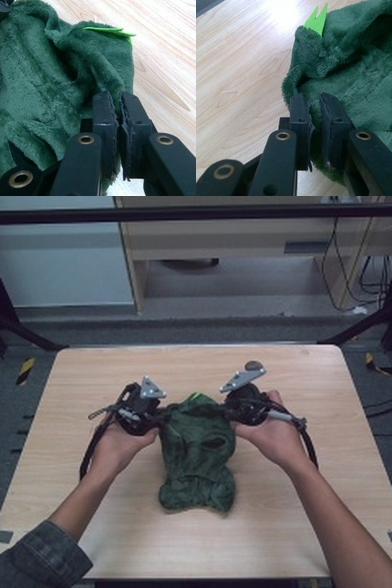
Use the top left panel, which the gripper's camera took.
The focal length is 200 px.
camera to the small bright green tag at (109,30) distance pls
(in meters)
0.122m
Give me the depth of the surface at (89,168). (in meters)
0.056m
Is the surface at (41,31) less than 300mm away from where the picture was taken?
yes
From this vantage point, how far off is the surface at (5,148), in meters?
0.112m
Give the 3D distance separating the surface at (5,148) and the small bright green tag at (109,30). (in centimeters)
9.2cm
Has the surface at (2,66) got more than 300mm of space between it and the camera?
no
